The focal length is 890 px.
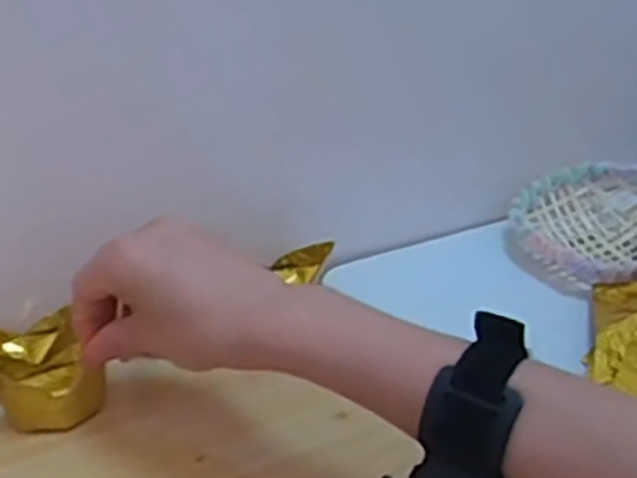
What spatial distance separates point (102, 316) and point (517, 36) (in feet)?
1.46

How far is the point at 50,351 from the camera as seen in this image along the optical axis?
47.6 centimetres

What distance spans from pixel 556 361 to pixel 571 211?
13.0 cm

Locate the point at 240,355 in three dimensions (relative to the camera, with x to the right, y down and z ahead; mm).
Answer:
(-34, 50, 383)

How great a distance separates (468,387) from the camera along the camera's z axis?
0.34m

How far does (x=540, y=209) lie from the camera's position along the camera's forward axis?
637mm

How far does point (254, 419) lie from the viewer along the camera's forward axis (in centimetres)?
46.5

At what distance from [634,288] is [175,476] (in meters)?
0.31

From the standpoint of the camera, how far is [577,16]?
2.243ft

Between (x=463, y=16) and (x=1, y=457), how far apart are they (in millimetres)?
507

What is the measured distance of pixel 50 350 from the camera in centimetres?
47.6

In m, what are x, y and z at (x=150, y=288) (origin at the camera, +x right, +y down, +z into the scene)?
(-0.074, 0.022, 0.398)

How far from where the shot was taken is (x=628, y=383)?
1.594 feet

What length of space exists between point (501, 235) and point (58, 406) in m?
0.32

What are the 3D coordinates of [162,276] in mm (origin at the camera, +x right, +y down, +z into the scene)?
(-68, 17, 394)

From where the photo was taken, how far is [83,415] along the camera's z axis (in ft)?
1.51

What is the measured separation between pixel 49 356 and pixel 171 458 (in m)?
0.09

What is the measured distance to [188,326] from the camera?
393 millimetres
